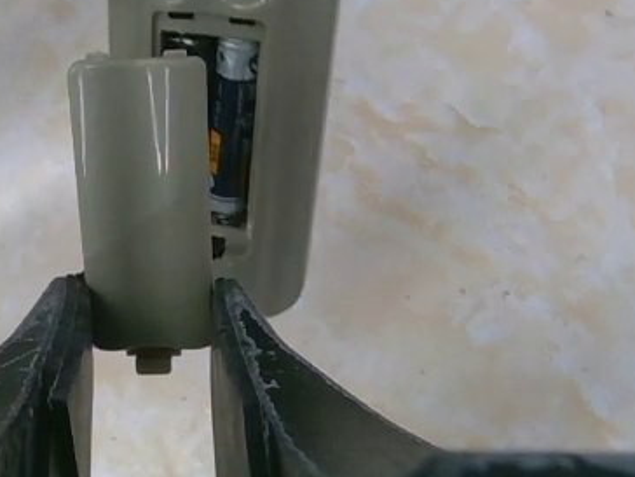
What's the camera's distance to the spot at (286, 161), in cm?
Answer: 16.5 centimetres.
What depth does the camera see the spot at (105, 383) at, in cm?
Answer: 38.0 centimetres.
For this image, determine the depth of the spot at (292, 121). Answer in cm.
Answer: 16.0 centimetres.
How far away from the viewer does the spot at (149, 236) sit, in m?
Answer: 0.130 metres.
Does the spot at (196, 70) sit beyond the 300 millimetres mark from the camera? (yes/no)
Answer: No.
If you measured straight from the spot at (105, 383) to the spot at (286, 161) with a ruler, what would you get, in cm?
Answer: 25.5 centimetres.
